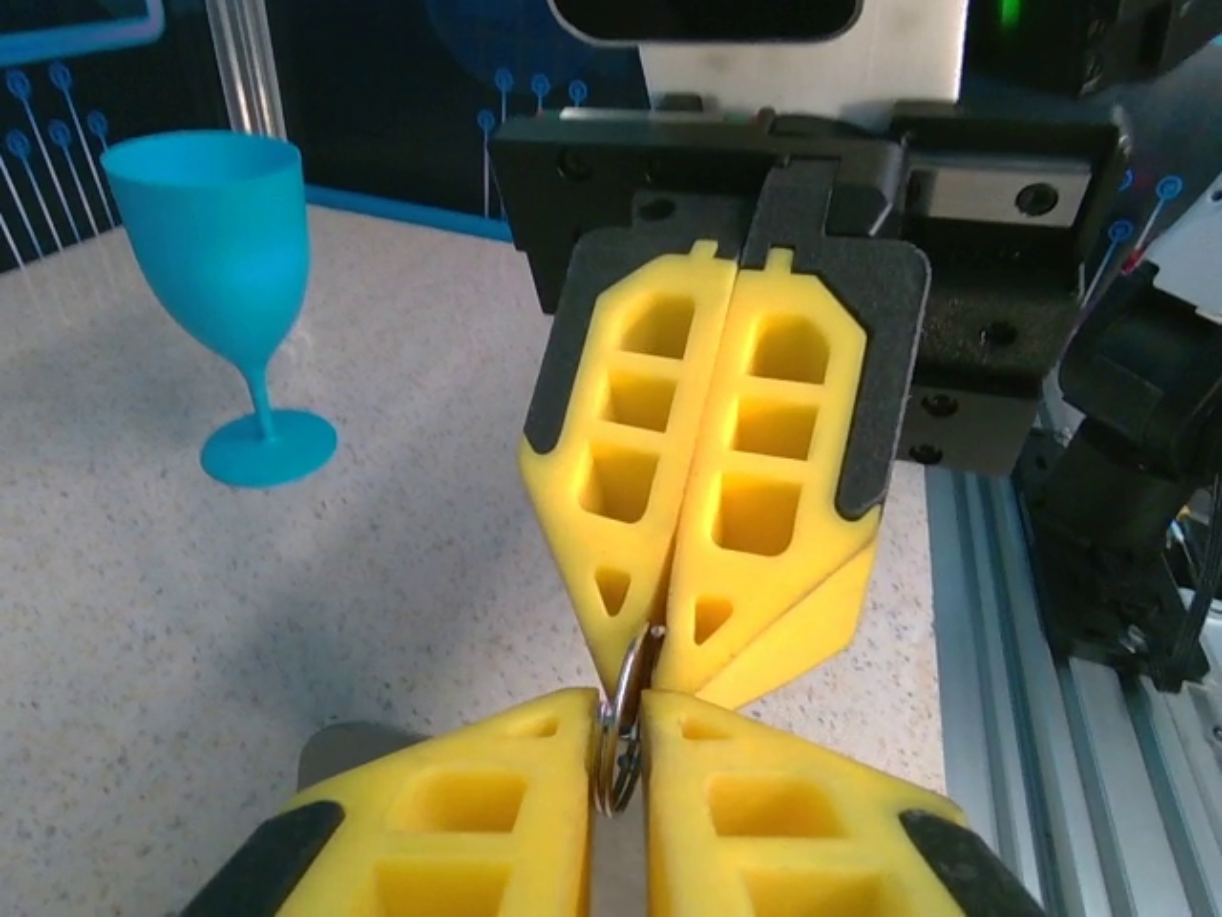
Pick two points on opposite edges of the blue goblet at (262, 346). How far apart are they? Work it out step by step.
Real span ≈ 18.2 cm
Edges: (191, 131), (305, 474)
Apparent span = sqrt((305 - 191)^2 + (474 - 131)^2) = 361 px
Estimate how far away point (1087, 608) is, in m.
0.37
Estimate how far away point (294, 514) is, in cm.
39.2
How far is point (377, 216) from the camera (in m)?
0.76
